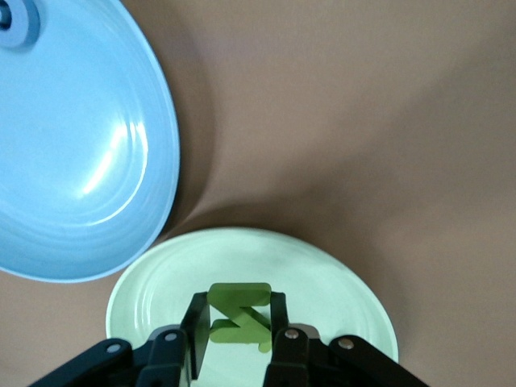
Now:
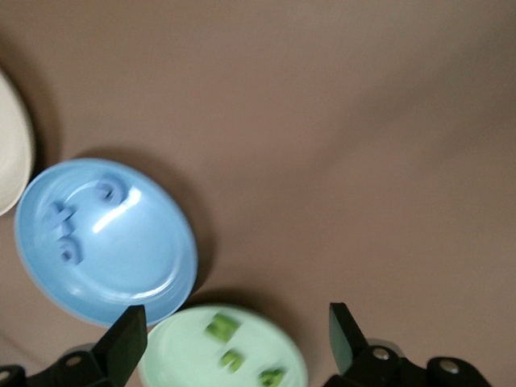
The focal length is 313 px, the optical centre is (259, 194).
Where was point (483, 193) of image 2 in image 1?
out of view
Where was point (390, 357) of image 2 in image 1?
on the gripper
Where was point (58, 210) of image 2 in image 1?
out of view
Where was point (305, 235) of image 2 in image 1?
[386, 91]
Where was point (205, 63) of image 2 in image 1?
out of view
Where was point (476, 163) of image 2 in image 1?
out of view
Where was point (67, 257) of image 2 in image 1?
out of view
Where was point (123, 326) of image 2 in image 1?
on the gripper
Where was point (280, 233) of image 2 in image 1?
[336, 91]
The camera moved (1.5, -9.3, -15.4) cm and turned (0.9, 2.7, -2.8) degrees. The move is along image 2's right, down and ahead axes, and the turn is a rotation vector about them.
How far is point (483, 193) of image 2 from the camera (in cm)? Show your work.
Same point in image 1: out of view, so can't triangulate
Depth by eye ~ 29.1 cm
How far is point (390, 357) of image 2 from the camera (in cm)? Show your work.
Same point in image 1: it moves with the camera, so can't triangulate
Depth by eye ~ 10.1 cm
